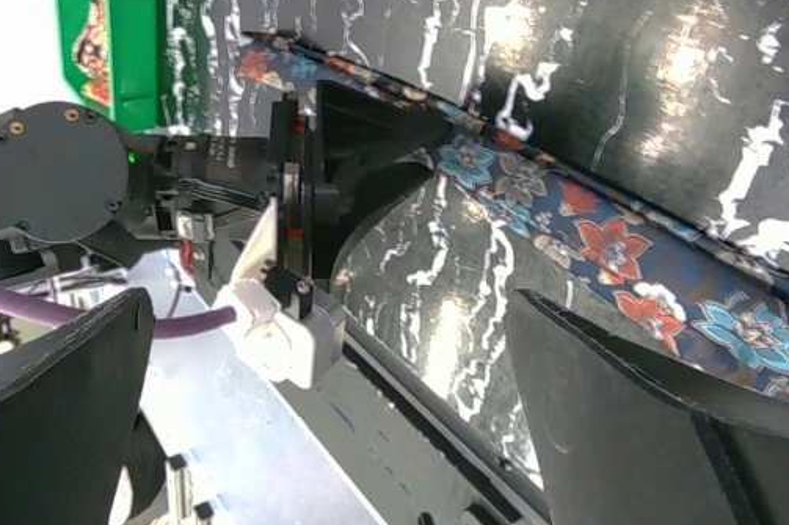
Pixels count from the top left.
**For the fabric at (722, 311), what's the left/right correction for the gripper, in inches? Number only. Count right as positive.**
+6.4

